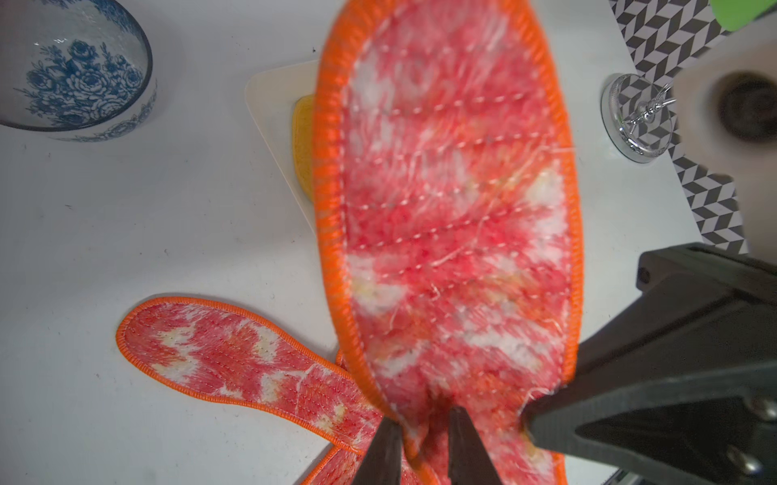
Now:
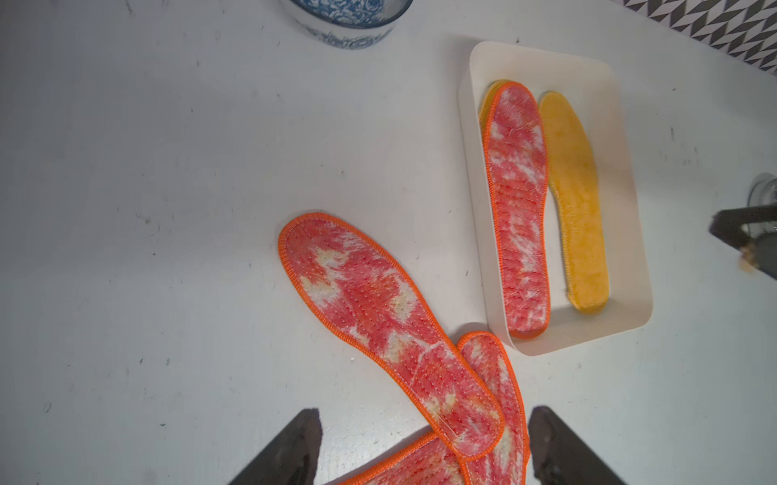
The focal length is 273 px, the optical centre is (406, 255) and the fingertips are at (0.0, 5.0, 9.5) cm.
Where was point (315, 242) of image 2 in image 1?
[156, 328]
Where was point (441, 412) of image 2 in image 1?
[333, 425]
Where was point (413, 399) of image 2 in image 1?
[303, 424]
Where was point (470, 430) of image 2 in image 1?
[365, 428]
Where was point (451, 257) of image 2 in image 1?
[308, 281]
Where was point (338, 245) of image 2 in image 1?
[181, 321]
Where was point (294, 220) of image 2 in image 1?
[126, 317]
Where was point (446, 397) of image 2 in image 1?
[334, 409]
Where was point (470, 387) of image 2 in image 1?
[355, 391]
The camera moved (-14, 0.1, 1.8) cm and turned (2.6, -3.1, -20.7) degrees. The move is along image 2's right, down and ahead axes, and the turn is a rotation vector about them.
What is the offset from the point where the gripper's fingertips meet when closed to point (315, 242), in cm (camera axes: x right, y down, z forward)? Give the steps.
Match in image 1: (156, 328)
Lens distortion: small
Without the rotation = (156, 328) rotated by (-2.6, 3.1, 20.7) degrees = (169, 250)
Shift in x = 169 - 315 = -146 px
Pixels from centre = 169 - 406 = -237 px
Depth = (focal length · move right - pixels from centre · move ahead) / shift = (273 · (-14) - (-237) · 1.8) / (-146) = (-3822 - (-426.6)) / (-146) = -3395.4 / (-146) = 23.3 cm
Right of the camera = (x - centre x) · depth / focal length = (315 - 406) · 23.3 / 273 = -7.8 cm
Down from the camera = (y - centre y) · depth / focal length = (242 - 255) · 23.3 / 273 = -1.1 cm
From the fingertips = (right, down, depth) - fingertips = (-7.8, -1.1, 23.3) - (0.0, 5.0, 9.5) = (-7.8, -6.1, 13.8) cm
Between the fingers? no
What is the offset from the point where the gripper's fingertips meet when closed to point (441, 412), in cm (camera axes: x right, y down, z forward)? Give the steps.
Match in image 1: (333, 425)
Lens distortion: small
Without the rotation = (333, 425) rotated by (-2.6, 3.1, 20.7) degrees = (289, 404)
Shift in x = 289 - 441 = -152 px
Pixels from centre = 289 - 406 = -117 px
Depth = (focal length · move right - pixels from centre · move ahead) / shift = (273 · (-14) - (-117) · 1.8) / (-152) = (-3822 - (-210.6)) / (-152) = -3611.4 / (-152) = 23.8 cm
Right of the camera ≈ 3.0 cm
Down from the camera ≈ 12.9 cm
From the fingertips = (right, down, depth) - fingertips = (3.0, 12.9, 23.8) - (0.0, 5.0, 9.5) = (3.0, 7.9, 14.3) cm
Between the fingers? no
